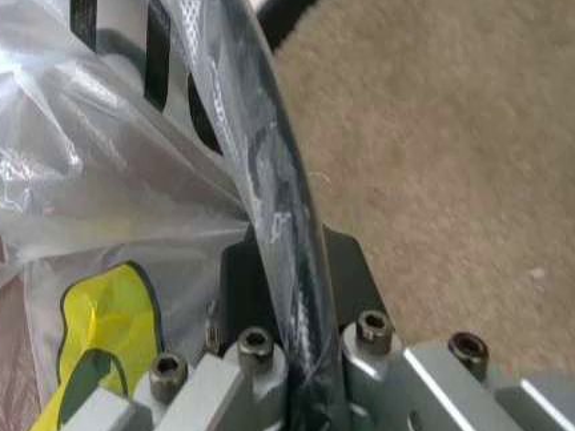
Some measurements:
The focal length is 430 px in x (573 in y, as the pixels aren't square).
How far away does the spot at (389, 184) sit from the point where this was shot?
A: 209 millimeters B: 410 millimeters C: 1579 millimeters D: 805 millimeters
B
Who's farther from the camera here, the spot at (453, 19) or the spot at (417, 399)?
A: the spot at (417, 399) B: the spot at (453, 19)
B
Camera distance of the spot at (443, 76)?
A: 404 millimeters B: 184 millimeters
A
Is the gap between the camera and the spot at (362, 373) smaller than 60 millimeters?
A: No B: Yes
A
